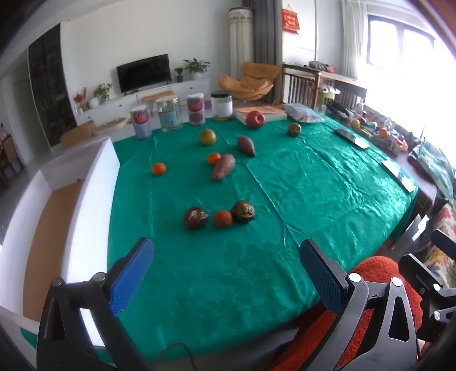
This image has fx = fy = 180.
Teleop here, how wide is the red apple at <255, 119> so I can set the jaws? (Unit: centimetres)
roughly 7.0 cm
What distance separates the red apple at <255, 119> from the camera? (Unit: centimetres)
roughly 57.5 cm
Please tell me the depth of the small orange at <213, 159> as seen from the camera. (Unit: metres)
roughly 0.433 m
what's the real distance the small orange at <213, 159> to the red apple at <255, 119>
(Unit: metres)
roughly 0.259 m
